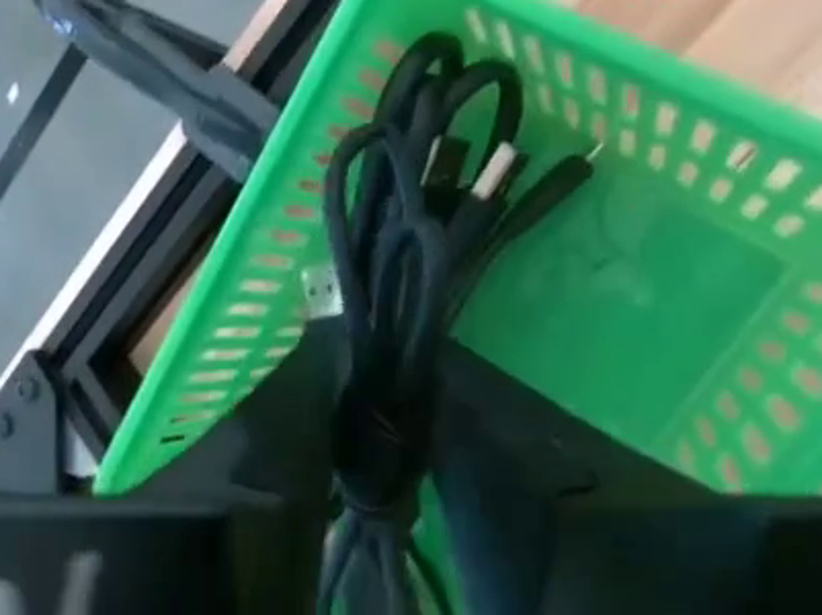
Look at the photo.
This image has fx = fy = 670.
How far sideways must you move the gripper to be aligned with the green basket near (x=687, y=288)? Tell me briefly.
7.5 centimeters to the right.
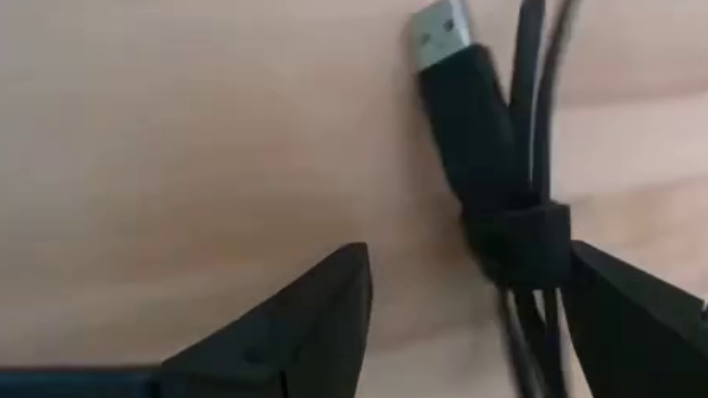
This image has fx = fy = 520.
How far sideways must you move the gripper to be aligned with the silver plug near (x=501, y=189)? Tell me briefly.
0.6 centimeters to the right.
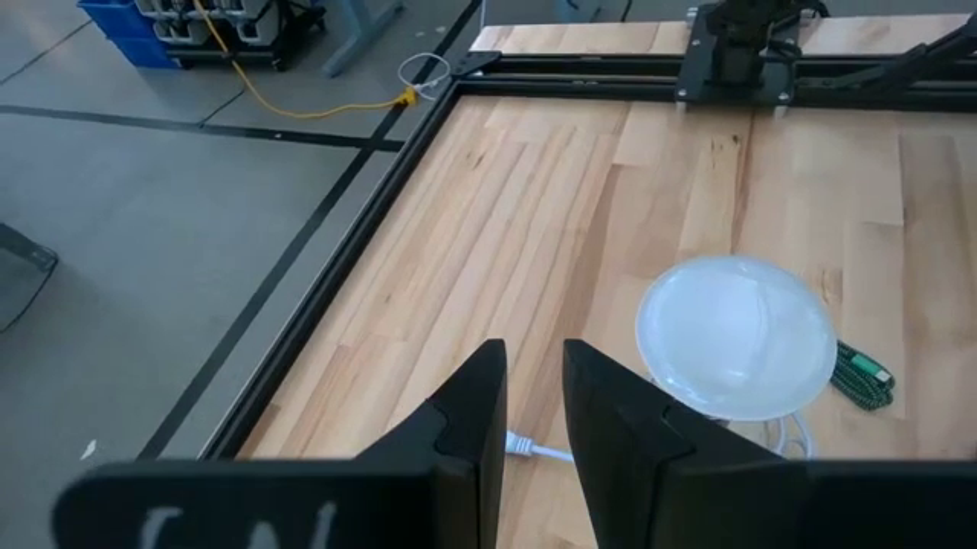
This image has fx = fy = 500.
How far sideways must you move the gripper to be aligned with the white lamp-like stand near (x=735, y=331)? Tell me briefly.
11.1 centimeters to the right.
